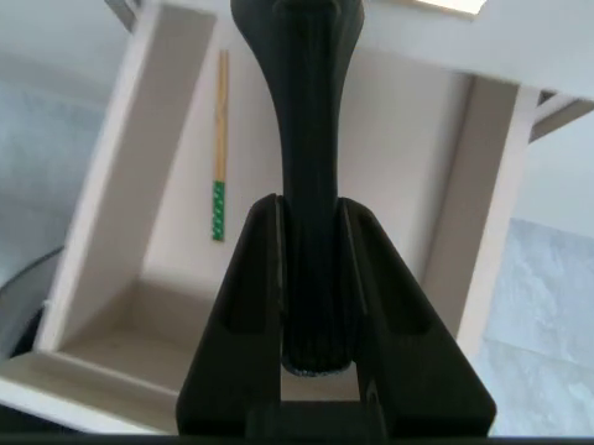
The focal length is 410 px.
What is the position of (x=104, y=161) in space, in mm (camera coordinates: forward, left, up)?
(358, 173, 55)

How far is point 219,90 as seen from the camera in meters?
0.497

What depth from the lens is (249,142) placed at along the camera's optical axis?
49.6 centimetres

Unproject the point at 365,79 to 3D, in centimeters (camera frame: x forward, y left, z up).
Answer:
(49.0, -8.1, 17.1)

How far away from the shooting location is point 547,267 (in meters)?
0.852

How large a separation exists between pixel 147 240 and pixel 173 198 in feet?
0.196

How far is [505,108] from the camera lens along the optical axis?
0.370 m

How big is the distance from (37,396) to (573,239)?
93.3cm

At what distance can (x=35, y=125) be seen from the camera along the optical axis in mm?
907

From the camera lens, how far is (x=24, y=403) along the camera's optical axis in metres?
0.312

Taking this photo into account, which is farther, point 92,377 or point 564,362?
point 564,362

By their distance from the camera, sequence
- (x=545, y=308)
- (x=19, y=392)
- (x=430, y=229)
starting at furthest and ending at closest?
(x=545, y=308)
(x=430, y=229)
(x=19, y=392)

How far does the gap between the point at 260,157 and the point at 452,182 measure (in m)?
0.223

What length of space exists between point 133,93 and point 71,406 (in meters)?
0.269

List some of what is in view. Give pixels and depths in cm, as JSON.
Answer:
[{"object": "single chopstick", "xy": [219, 141], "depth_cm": 49.7}]

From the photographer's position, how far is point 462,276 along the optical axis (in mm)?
376

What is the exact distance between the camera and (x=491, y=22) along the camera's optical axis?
0.265 metres

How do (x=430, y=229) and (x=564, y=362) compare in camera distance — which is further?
(x=564, y=362)
